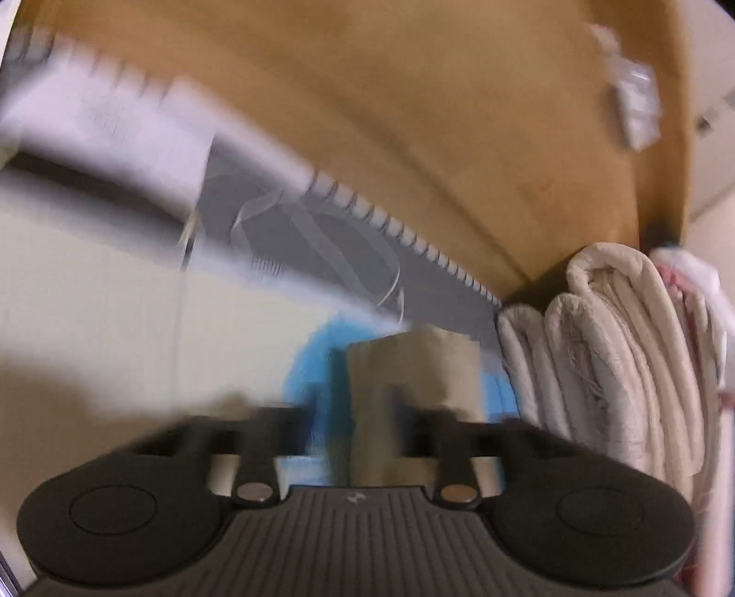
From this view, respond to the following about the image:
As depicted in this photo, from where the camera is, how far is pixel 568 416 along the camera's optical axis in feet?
1.736

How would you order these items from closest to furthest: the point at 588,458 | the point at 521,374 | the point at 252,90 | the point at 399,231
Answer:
1. the point at 588,458
2. the point at 252,90
3. the point at 399,231
4. the point at 521,374

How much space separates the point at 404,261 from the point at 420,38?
29.2 centimetres

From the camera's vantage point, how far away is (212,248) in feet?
0.776

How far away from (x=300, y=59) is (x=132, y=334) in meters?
0.272

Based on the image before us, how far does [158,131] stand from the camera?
22.4 centimetres

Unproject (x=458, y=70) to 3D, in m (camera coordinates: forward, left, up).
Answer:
(0.294, -0.095, 0.238)

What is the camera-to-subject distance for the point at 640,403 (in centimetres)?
44.8

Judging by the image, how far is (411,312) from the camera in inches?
16.78

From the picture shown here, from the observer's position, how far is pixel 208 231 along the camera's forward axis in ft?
0.786

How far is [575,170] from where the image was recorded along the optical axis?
434 millimetres

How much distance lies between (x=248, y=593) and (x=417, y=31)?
374mm

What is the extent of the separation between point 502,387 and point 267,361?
458 mm

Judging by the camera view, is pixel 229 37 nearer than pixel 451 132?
Yes

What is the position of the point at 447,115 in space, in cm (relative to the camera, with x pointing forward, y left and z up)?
(34.5, -9.1, 20.7)

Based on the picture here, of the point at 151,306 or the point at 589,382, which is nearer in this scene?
the point at 151,306

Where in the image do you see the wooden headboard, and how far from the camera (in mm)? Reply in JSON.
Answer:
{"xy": [414, 112], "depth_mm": 337}

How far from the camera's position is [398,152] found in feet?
1.253
